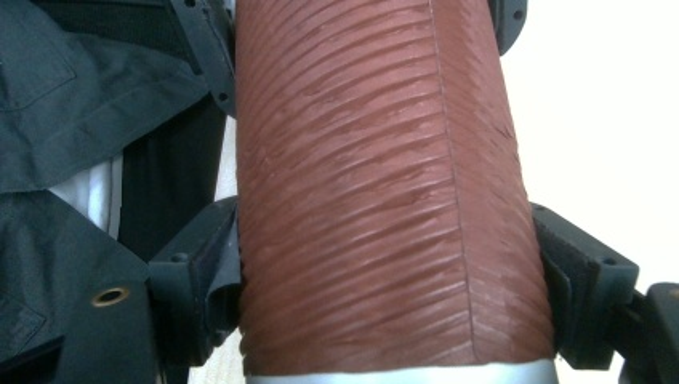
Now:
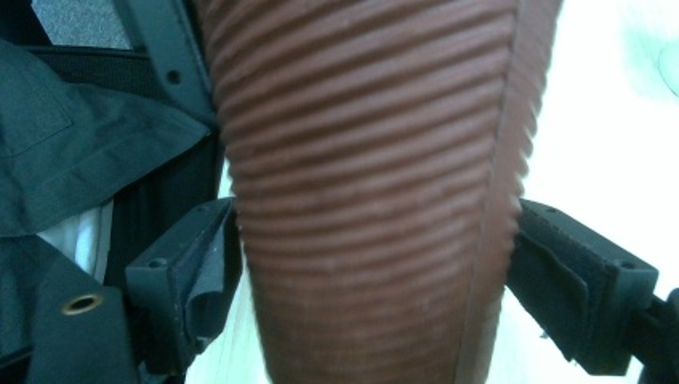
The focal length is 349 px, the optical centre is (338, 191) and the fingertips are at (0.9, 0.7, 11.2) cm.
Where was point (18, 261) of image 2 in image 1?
[32, 216]
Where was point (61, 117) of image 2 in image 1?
[64, 69]
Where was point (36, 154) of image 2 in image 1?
[41, 107]
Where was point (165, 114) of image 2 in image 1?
[171, 65]
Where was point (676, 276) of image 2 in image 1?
out of view
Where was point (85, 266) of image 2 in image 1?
[99, 222]
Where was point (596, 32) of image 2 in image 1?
out of view
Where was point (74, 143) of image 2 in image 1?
[79, 96]
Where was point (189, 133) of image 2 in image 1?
[196, 86]
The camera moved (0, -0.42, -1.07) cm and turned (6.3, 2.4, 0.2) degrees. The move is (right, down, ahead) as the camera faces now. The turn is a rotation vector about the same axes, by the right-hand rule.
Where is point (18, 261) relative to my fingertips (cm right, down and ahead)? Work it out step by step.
In image 1: (32, 216)
Lens distortion: small
Corrected for the turn = (32, 216) rotated by (-6.3, -2.4, -0.2) degrees = (0, 258)
Disparity in x = 0 - 18 = -18 px
Pixels from centre = 0 - 338 = -338 px
Depth = (focal length * move right - pixels from centre * move ahead) / disparity = (349 * 0 - (-338) * (-1.07)) / (-18) = (0 - 361.66) / (-18) = -361.66 / (-18) = 20.1 cm
Right of the camera ≈ -18.6 cm
Down from the camera ≈ 4.1 cm
From the fingertips = (right, down, depth) - fingertips = (-18.6, 4.1, 20.1) - (0.9, 0.7, 11.2) = (-19.5, 3.4, 8.9) cm
Is that point where the fingertips would close? no
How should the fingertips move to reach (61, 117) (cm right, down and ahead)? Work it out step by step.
In image 1: (64, 69)
Lens distortion: small
Corrected for the turn = (64, 69) rotated by (-6.3, -2.4, -0.2) degrees = (49, 108)
Disparity in x = 49 - 61 = -12 px
Pixels from centre = 49 - 338 = -289 px
Depth = (focal length * move right - pixels from centre * move ahead) / disparity = (349 * 0 - (-289) * (-1.07)) / (-12) = (0 - 309.23) / (-12) = -309.23 / (-12) = 25.8 cm
Right of the camera ≈ -20.7 cm
Down from the camera ≈ -5.6 cm
From the fingertips = (right, down, depth) - fingertips = (-20.7, -5.6, 25.8) - (0.9, 0.7, 11.2) = (-21.6, -6.3, 14.6) cm
Is that point where the fingertips would close? no
